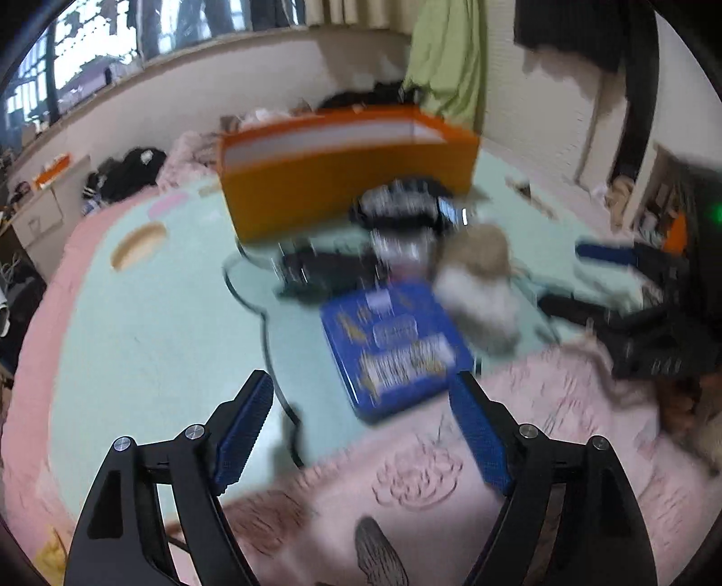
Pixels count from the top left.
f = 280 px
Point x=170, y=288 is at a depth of 19.1 cm.
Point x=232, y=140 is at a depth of 23.8 cm.
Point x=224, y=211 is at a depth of 25.4 cm.
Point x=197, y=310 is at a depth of 17.7 cm.
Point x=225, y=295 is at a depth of 18.6 cm.
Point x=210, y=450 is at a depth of 6.3 cm.
